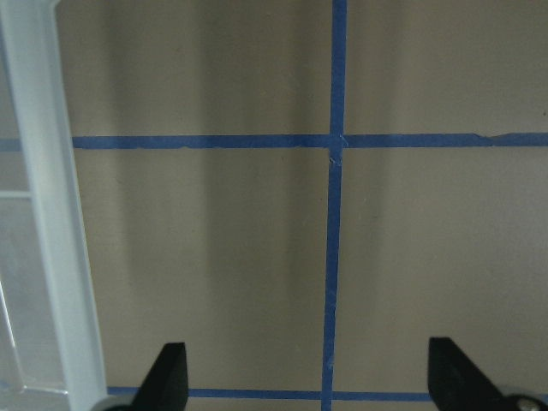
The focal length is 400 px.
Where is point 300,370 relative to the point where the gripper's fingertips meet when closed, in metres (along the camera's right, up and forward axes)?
(0.011, -0.095, 0.208)

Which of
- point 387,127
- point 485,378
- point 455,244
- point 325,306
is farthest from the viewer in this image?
point 325,306

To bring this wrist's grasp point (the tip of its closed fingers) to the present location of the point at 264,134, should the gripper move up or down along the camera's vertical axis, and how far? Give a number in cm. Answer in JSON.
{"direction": "up", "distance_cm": 11.2}

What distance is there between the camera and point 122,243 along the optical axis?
335 mm

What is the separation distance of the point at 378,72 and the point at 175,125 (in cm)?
15.3

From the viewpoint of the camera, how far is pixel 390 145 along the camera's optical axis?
0.982 feet

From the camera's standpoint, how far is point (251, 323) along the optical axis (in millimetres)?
354

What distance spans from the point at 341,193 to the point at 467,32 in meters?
0.14

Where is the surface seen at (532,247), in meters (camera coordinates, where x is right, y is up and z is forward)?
(0.207, -0.033, 0.320)

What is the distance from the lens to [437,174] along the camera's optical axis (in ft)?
1.00

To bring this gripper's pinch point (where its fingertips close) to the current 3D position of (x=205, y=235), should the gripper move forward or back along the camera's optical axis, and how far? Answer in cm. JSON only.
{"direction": "forward", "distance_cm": 16.9}

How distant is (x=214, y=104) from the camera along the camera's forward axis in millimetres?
296

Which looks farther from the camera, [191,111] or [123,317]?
[123,317]

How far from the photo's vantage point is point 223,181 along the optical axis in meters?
0.31

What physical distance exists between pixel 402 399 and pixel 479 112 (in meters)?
0.27

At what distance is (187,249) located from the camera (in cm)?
33.4

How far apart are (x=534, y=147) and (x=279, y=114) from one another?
0.628ft

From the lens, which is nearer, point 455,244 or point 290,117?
point 290,117

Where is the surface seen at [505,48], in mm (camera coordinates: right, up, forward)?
(159, 109, 275)

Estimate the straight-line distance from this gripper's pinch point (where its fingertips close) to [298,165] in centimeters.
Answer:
17.2

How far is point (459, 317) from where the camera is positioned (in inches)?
13.51

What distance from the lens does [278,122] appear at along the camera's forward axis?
0.30m

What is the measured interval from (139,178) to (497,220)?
0.28 meters

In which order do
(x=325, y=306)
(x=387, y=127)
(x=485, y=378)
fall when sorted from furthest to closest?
(x=325, y=306) > (x=387, y=127) > (x=485, y=378)

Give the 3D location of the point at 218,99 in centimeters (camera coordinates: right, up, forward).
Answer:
(-4.2, 7.8, 29.4)

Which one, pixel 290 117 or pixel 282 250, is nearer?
pixel 290 117

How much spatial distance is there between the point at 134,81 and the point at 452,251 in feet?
0.92
